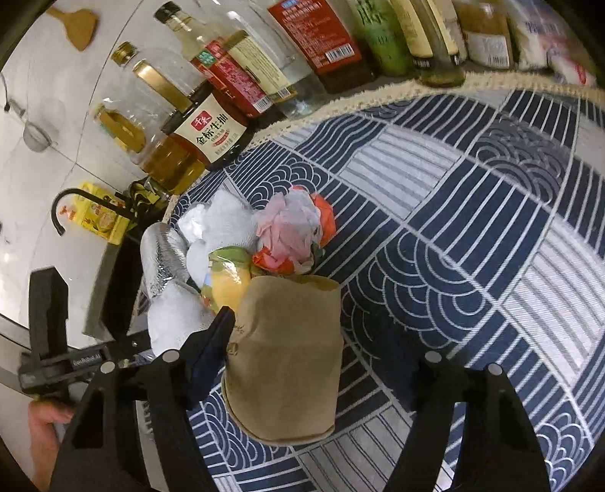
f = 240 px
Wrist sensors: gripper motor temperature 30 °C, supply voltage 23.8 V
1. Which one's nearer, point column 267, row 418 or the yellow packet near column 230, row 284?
point column 267, row 418
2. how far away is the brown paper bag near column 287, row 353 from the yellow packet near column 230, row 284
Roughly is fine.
7 cm
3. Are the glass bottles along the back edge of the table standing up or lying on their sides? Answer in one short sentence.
The bottles are standing upright.
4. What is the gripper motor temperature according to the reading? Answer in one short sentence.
The gripper motor temperature is 30 °C.
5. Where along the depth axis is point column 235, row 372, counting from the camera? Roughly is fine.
9 cm
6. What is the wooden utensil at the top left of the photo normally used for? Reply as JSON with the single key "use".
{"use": "stirring or turning food while cooking"}
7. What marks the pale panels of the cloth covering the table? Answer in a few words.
Thin parallel stripes
